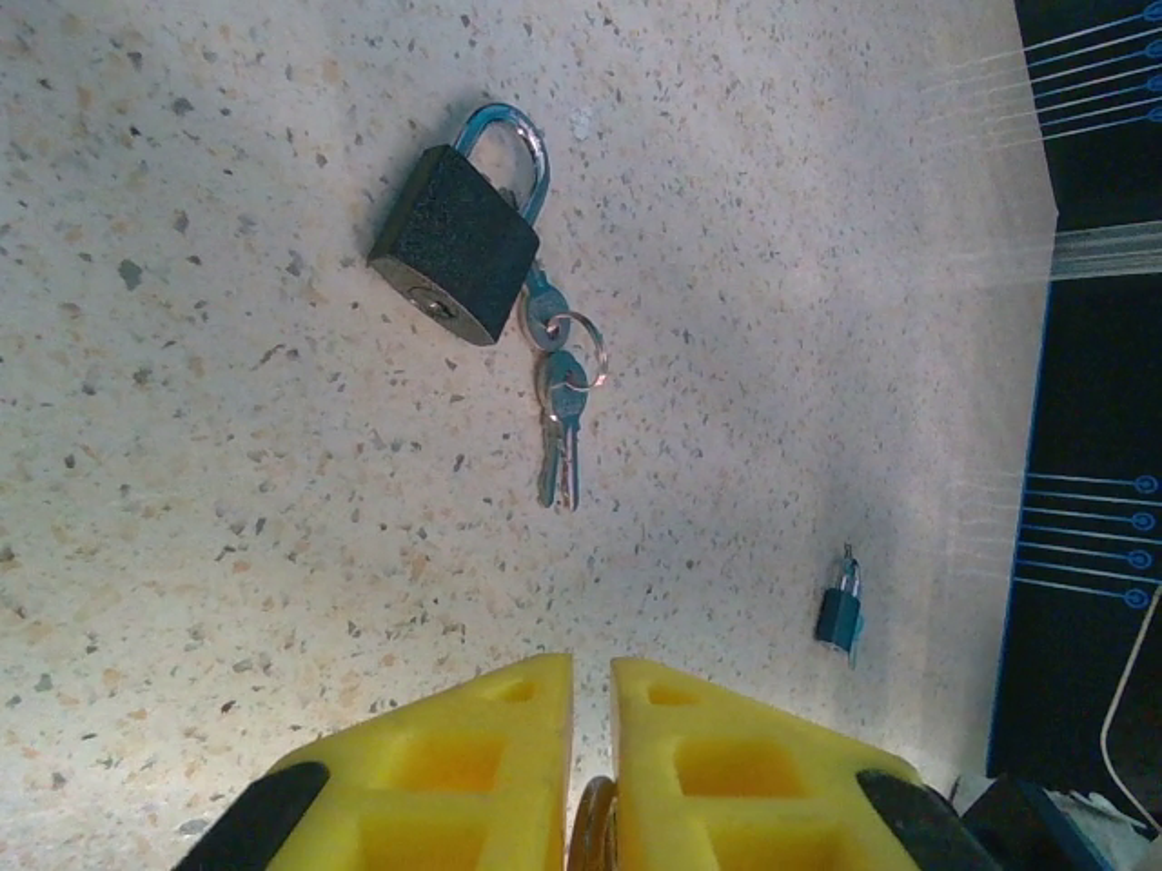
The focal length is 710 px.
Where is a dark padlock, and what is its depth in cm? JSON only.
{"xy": [454, 249], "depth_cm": 14.1}
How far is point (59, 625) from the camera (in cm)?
10.4
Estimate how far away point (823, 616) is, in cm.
31.6
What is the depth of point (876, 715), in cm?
38.1
